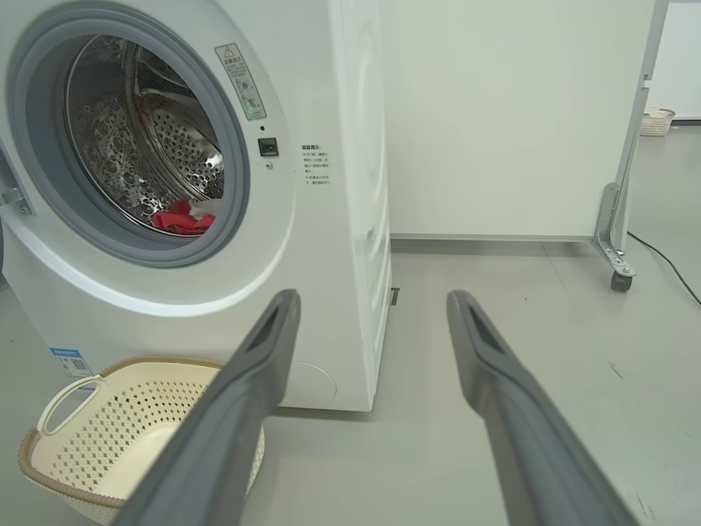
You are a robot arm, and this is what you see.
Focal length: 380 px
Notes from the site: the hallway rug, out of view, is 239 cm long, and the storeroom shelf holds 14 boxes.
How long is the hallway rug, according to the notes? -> 239 cm
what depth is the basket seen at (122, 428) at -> Close to 24 inches.
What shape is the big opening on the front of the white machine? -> The opening is round.
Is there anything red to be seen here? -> Yes, there is.
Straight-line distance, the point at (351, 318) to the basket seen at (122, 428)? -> My estimate is 17 inches.
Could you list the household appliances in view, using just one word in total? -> Washer
